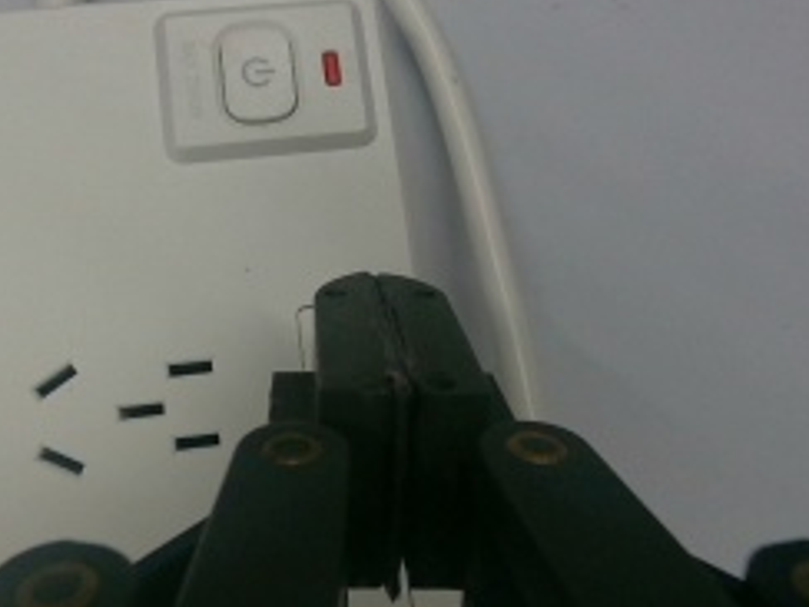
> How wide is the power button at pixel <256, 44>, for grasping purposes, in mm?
~13 mm
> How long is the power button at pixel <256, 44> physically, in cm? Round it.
~2 cm
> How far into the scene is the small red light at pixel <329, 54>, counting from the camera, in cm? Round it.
~13 cm
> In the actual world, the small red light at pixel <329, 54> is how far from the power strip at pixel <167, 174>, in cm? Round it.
~4 cm
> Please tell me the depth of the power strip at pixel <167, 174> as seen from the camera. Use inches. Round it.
~5 in
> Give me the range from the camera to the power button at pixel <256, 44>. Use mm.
~132 mm
